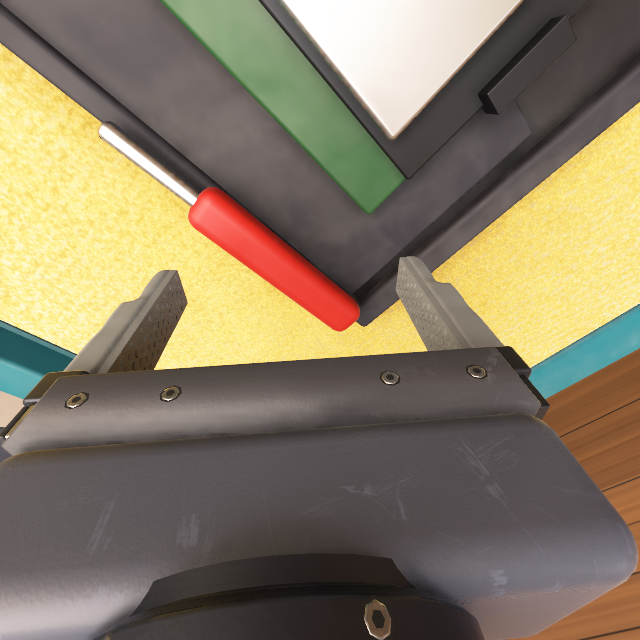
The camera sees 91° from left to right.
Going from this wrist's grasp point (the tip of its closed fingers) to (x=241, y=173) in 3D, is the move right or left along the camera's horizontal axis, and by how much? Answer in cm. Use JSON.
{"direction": "left", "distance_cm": 3.3}

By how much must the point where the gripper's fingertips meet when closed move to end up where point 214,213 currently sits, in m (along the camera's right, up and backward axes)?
(-0.044, 0.038, -0.010)

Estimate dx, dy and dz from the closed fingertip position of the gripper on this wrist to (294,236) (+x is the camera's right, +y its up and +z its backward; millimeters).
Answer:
(-3, 36, -50)

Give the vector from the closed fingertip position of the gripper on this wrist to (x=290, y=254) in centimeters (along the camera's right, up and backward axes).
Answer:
(-0.4, 2.0, -3.2)

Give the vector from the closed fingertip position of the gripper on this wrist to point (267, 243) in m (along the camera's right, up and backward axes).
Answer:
(-0.017, 0.025, -0.024)

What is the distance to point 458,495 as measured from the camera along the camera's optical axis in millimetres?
50

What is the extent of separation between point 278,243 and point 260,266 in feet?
0.06

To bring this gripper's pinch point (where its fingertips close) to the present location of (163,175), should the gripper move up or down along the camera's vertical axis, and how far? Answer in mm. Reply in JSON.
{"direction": "up", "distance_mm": 56}

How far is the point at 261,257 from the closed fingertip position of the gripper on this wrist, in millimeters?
38

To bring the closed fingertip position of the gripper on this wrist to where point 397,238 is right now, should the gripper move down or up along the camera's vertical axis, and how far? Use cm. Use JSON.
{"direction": "up", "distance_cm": 3.7}

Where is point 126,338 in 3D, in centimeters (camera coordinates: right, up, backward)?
(-6.8, -0.7, -10.9)

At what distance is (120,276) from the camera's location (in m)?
0.26

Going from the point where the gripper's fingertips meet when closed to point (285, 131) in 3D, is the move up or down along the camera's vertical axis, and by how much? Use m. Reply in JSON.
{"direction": "up", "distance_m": 0.086}

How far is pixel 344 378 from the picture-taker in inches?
2.87

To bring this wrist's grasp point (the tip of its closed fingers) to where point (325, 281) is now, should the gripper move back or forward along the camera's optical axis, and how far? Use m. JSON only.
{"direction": "forward", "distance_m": 0.047}

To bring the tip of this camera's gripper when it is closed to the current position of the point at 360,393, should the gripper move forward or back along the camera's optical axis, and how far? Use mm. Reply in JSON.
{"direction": "back", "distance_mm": 93}

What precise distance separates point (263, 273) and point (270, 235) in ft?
0.08

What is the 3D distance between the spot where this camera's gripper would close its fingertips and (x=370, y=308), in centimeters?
9.8

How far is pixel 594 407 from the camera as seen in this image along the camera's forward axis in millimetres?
1036

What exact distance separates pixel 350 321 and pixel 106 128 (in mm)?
172
